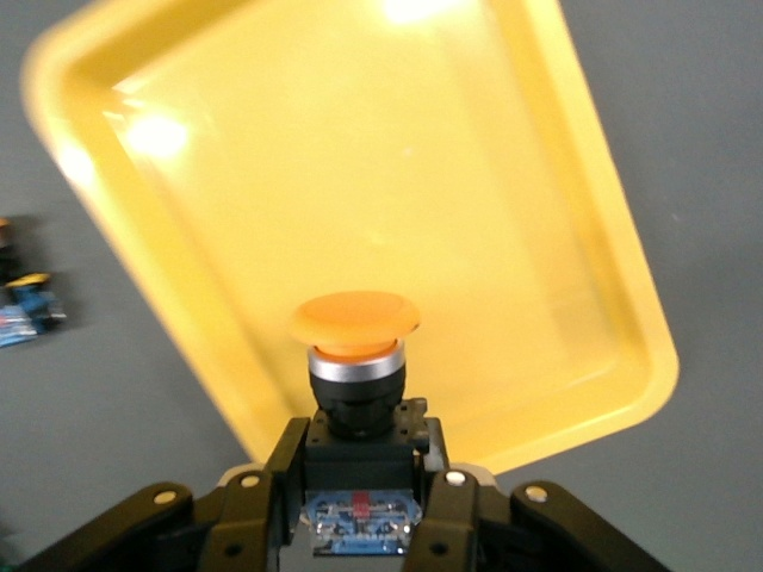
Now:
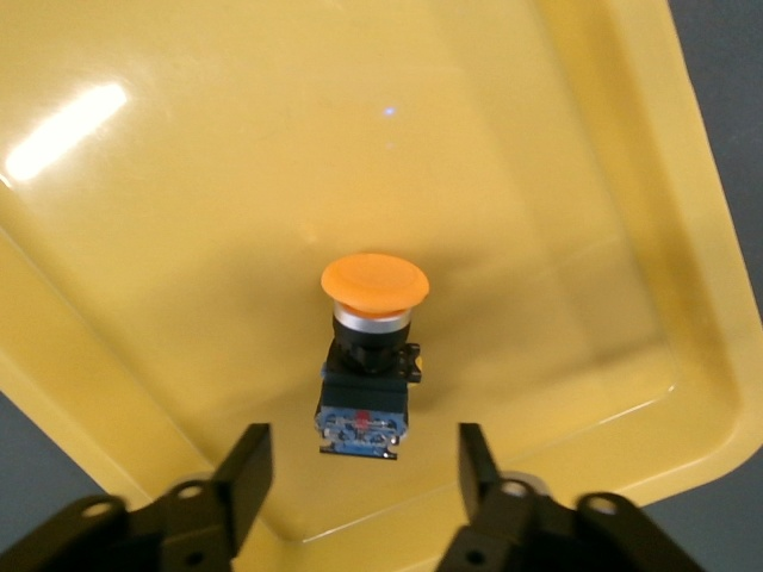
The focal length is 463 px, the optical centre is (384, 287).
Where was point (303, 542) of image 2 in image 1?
hidden
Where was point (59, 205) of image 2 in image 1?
[212, 208]
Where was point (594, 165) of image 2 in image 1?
[558, 205]
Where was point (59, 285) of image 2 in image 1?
[200, 262]
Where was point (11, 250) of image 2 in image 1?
[176, 236]
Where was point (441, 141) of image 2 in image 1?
[463, 184]
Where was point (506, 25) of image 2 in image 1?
[506, 118]
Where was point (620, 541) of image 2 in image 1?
on the gripper
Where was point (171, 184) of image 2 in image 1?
[287, 199]
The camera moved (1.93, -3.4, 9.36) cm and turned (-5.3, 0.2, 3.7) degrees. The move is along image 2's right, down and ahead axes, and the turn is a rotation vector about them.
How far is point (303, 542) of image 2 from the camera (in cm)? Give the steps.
Match in image 1: hidden, so can't triangulate
Depth by eye ≈ 24.7 cm
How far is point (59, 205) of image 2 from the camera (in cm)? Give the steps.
Match in image 1: (212, 208)
Lens distortion: small
Without the rotation = (212, 208) rotated by (5.3, -0.2, -3.7) degrees = (201, 175)
Disparity in x = 201 - 59 = 142 px
Pixels from centre = 201 - 384 = -183 px
Depth = (focal length * move right - pixels from centre * move ahead) / disparity = (463 * 1.93 - (-183) * 9.36) / 142 = (893.59 - (-1712.88)) / 142 = 2606.47 / 142 = 18.4 cm
